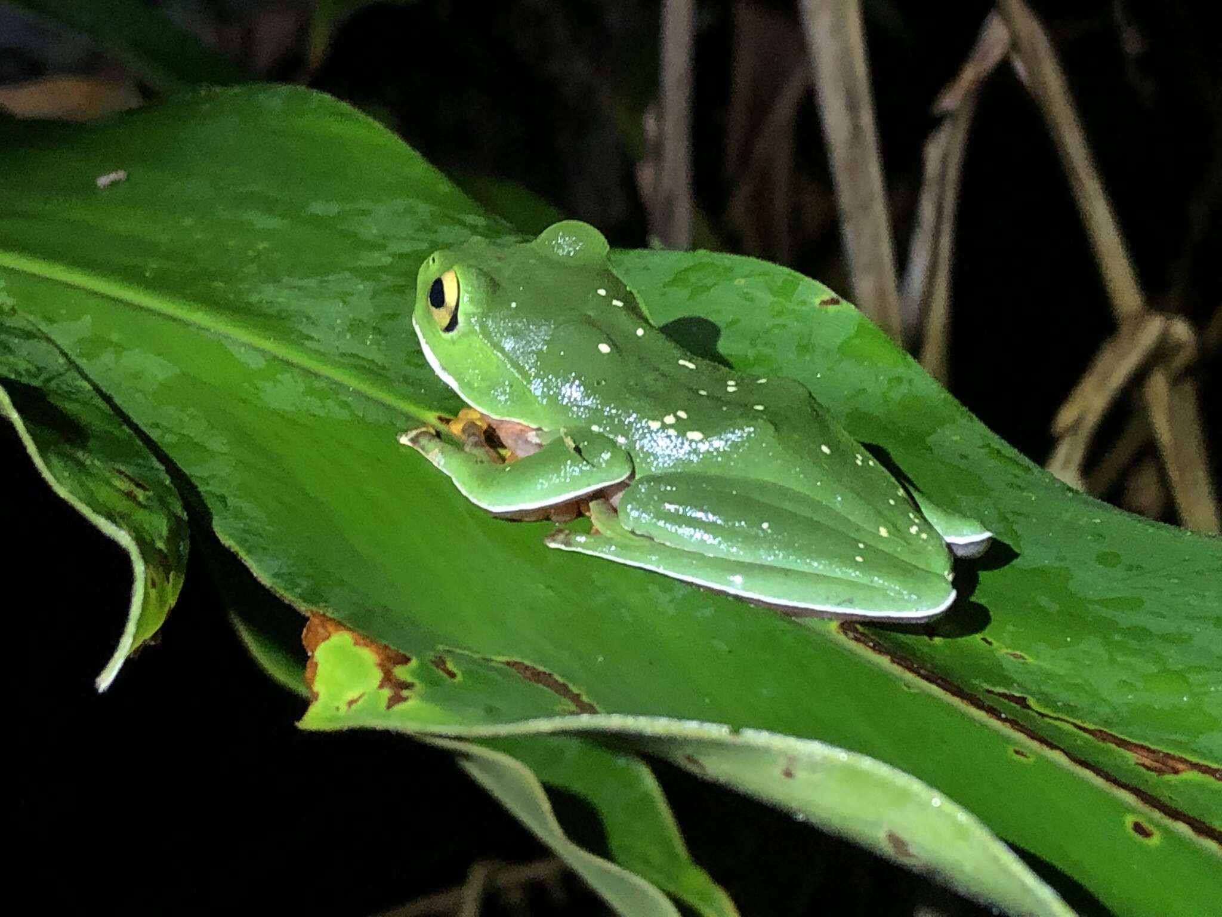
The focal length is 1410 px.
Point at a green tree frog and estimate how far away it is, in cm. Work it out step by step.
Position in the image: (669, 442)
Edges: (419, 299), (947, 603)
Span in pixels = sqrt((947 - 419)^2 + (603 - 299)^2) = 609 px
True span: about 5.4 cm
Distance from the camera = focal length * true span / span in pixels = 1410 * 5.4 / 609 = 12.5 cm
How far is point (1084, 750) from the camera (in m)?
0.11
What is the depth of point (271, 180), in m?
0.14
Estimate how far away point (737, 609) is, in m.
0.12
